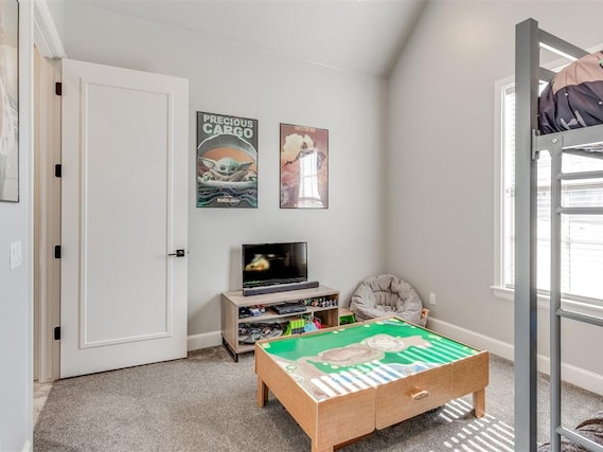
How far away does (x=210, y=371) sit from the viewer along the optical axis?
103 inches

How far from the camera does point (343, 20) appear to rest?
3.31 metres

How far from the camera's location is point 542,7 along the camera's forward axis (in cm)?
253

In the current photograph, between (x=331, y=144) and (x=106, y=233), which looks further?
(x=331, y=144)

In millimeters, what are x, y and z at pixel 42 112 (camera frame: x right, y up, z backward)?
(-1857, 815, -2403)

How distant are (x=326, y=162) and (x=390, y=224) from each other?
1.10 metres

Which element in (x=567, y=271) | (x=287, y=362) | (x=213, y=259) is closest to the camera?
(x=287, y=362)

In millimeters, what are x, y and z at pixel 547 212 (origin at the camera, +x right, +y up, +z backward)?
(1885, 106, -2548)

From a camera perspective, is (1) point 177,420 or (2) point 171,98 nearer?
(1) point 177,420

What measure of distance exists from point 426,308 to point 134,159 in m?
3.12

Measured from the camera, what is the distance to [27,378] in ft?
5.38

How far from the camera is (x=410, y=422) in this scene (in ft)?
6.39

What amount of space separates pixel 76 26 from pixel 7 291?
224 centimetres

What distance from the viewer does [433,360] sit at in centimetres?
192

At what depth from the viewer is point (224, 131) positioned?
3115mm

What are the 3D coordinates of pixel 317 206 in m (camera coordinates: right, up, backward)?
(0.17, 0.21, -3.63)

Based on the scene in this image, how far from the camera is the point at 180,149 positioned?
2.82 m

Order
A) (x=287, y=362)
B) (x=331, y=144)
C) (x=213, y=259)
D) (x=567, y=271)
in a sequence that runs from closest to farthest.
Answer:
(x=287, y=362) < (x=567, y=271) < (x=213, y=259) < (x=331, y=144)

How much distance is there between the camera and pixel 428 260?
3502 millimetres

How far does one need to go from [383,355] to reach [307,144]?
2.29 meters

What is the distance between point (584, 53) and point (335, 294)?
8.16 feet

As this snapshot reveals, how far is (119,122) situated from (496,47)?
10.4ft

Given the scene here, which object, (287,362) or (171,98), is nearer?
(287,362)
